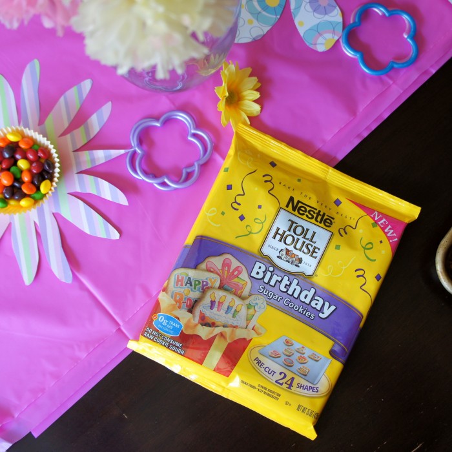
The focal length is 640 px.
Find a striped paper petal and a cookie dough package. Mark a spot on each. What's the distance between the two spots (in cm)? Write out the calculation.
Striped paper petal: at (52, 243), depth ≈ 52.9 cm
Cookie dough package: at (276, 280), depth ≈ 52.0 cm
Offset across the image ≈ 18.7 cm
Depth offset = 52.9 - 52.0 = 0.9 cm
Total distance = √(offset across the image² + depth offset²) = √(18.7² + 0.9²) = 18.7 cm
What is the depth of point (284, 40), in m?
0.546
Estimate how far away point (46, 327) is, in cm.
52.9
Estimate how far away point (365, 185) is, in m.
0.527
